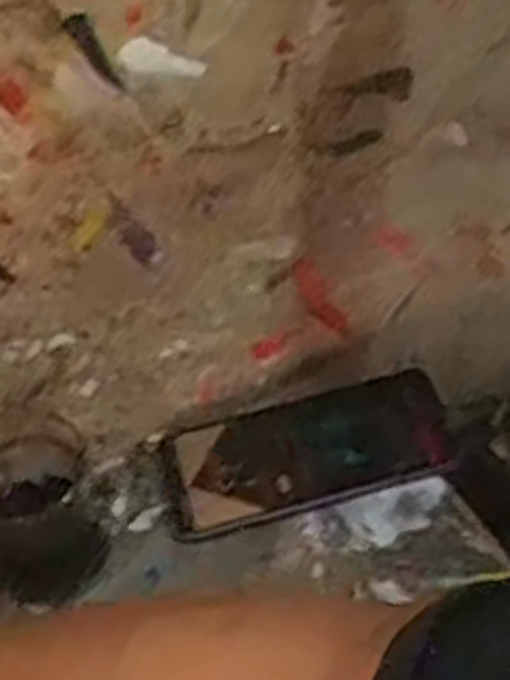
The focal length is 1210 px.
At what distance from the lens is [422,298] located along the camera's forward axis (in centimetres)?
77.9

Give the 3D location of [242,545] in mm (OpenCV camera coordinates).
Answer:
(-7, 113, 657)

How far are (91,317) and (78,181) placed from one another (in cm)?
8.5

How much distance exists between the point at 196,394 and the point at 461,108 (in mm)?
223

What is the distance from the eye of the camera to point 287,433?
687mm

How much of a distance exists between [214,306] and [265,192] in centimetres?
7.3

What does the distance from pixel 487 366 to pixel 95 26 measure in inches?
16.69

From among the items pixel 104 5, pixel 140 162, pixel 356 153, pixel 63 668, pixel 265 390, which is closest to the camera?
pixel 63 668

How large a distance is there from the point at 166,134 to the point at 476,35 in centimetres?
18.2

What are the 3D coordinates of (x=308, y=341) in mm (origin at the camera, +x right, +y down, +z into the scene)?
(33, 1, 731)

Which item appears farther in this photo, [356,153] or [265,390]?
[265,390]

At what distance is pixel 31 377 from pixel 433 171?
0.256m

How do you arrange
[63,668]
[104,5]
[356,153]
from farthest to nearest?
[356,153]
[104,5]
[63,668]

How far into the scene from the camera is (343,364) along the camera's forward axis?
2.449 feet

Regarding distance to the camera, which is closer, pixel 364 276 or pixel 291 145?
pixel 291 145

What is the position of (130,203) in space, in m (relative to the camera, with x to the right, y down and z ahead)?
(-0.061, -0.067, 0.609)

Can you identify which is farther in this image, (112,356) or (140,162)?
(112,356)

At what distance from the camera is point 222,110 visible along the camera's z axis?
1.953ft

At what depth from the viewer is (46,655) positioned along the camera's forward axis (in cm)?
41.3

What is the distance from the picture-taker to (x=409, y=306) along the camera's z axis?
30.78 inches

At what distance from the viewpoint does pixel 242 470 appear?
0.676 meters

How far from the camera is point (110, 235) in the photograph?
617 mm

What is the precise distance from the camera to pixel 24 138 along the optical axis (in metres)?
0.555
